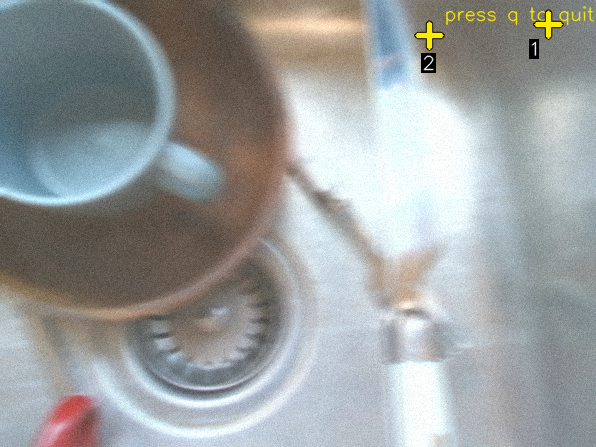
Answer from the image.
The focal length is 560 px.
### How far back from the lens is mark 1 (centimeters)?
27.2

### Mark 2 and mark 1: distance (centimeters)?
7.6

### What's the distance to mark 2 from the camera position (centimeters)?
33.3

